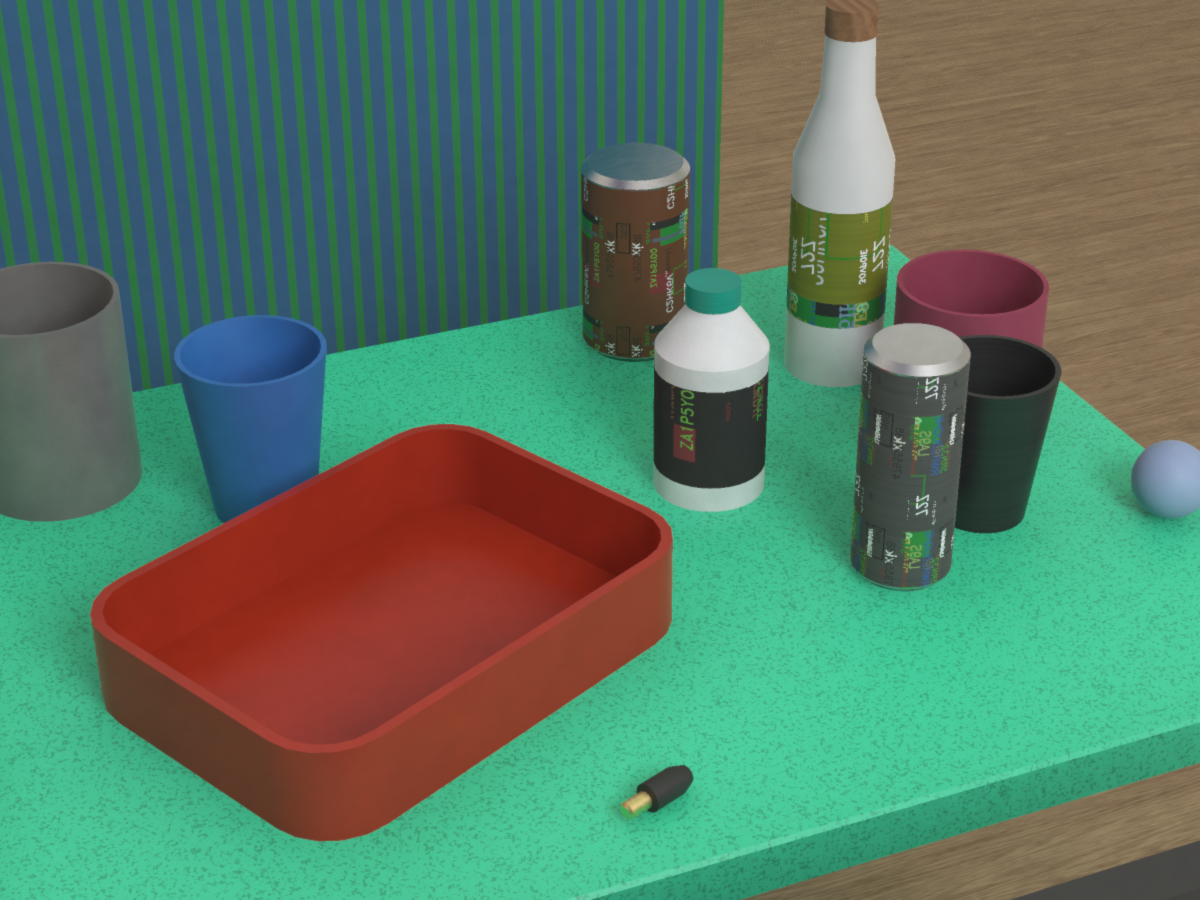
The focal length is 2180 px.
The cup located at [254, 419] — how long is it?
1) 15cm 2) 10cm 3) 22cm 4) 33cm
2
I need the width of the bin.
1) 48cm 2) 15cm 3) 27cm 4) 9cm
3
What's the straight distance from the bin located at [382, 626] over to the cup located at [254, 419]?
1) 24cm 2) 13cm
2
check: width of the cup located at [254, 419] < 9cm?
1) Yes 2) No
1
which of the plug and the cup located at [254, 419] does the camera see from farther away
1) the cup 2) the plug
1
